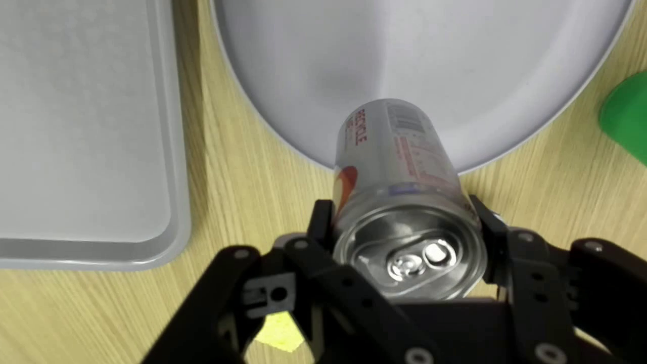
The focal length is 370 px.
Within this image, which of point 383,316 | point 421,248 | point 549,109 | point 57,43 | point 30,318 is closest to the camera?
point 383,316

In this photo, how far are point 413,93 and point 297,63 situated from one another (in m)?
0.086

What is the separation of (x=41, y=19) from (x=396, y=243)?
25.2cm

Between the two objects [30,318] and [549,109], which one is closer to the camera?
[549,109]

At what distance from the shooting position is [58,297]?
1.148ft

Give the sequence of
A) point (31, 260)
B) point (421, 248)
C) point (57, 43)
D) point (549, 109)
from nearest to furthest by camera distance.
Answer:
point (421, 248) → point (57, 43) → point (549, 109) → point (31, 260)

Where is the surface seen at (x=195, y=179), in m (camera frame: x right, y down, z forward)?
(-0.105, 0.001, 0.296)

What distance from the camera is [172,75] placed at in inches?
9.31

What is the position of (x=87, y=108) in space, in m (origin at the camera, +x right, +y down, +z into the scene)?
(-0.167, -0.048, 0.257)

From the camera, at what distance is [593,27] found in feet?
0.818

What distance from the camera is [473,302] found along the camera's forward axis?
93 mm

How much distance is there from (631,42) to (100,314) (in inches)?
20.13

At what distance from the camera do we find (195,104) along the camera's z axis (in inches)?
10.41

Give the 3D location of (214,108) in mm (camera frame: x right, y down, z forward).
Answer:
(-82, -50, 267)

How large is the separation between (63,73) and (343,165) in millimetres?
207

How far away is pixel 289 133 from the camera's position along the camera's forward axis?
0.268m

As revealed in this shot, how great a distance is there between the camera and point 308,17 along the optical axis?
0.237 m

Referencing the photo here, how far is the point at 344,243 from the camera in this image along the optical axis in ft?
0.442

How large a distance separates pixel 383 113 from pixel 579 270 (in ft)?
0.339

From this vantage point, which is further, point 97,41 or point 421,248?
point 97,41

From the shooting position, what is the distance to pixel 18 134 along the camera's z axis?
0.263 meters

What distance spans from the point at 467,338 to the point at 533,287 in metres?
0.021

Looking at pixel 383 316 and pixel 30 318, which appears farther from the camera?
pixel 30 318
